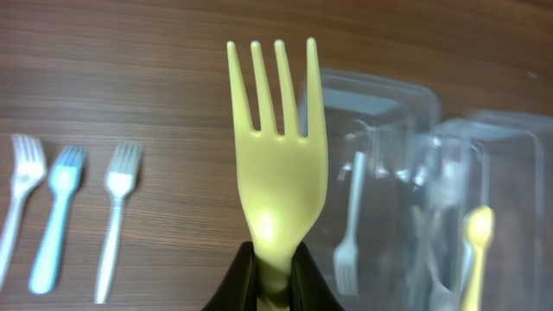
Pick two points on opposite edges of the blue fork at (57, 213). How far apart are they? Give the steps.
Real size ~ 15.9 cm
Edges: (40, 294), (72, 145)
Size in the image = sqrt((72 - 40)**2 + (294 - 145)**2) = 152 px
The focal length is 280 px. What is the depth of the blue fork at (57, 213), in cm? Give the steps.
Distance = focal length * real size / size in the image = 280 * 15.9 / 152 = 29.3 cm
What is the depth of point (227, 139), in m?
0.33
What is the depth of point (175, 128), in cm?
32.4
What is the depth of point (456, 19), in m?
0.38
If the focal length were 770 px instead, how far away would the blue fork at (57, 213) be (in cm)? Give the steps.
Distance = focal length * real size / size in the image = 770 * 15.9 / 152 = 80.5 cm
